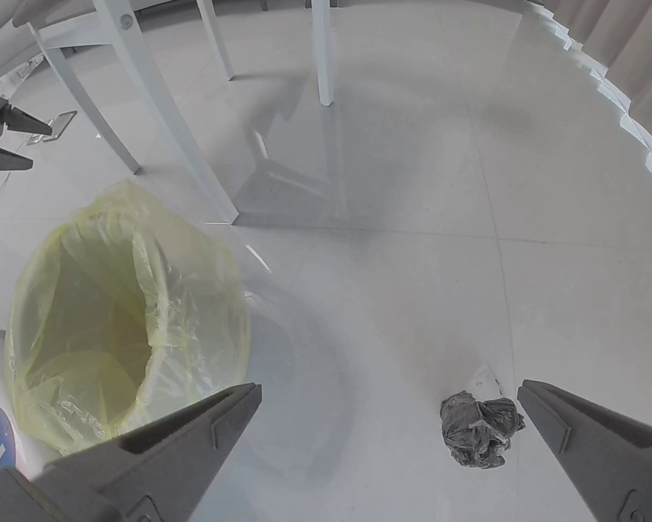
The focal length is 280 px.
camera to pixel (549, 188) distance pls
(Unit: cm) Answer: 48.3 centimeters
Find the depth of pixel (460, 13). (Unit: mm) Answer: 864 millimeters
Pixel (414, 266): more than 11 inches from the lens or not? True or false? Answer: True
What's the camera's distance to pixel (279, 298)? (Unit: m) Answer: 0.460 meters
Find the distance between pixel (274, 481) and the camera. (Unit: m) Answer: 0.355 meters
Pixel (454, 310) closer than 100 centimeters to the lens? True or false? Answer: True
